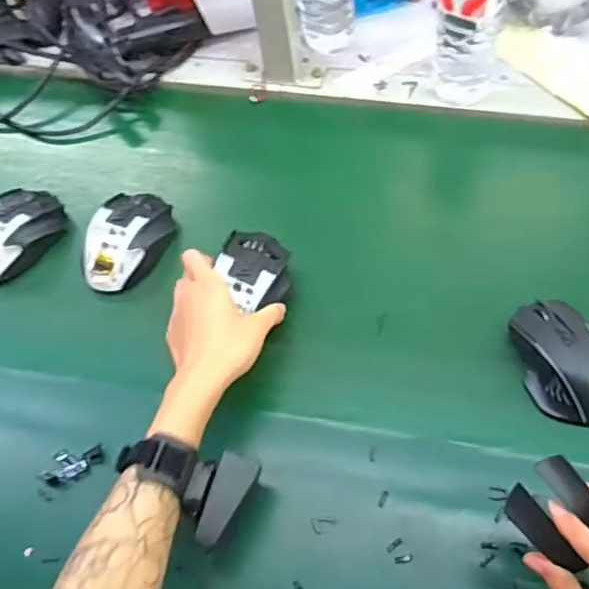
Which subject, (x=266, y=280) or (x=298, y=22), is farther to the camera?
(x=298, y=22)

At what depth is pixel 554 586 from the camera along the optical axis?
1.194 ft

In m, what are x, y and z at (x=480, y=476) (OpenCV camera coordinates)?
(0.152, 0.149, 0.481)

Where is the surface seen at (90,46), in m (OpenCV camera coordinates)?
(-0.238, -0.290, 0.790)

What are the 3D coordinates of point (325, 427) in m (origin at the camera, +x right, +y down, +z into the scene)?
(0.027, 0.114, 0.517)

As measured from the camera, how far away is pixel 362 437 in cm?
51.1

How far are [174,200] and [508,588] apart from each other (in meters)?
0.511

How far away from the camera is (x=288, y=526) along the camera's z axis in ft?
1.555

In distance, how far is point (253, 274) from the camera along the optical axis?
1.828 ft

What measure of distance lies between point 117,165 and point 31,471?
360 millimetres

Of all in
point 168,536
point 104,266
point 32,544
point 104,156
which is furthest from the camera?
point 104,156

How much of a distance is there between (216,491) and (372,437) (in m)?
0.142

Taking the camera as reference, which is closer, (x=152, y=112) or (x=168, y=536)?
(x=168, y=536)

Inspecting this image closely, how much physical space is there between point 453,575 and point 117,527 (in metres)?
0.243

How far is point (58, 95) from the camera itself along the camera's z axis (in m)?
0.798

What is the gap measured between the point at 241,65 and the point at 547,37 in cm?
37.1

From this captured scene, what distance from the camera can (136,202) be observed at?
2.142 ft

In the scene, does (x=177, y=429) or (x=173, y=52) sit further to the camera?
(x=173, y=52)

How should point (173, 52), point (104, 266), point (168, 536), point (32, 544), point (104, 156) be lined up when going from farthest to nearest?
point (173, 52), point (104, 156), point (104, 266), point (32, 544), point (168, 536)

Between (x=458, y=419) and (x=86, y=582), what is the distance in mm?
741

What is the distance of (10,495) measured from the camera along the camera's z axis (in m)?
0.516

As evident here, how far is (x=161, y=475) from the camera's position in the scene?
0.418m

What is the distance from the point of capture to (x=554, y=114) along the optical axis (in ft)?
2.266
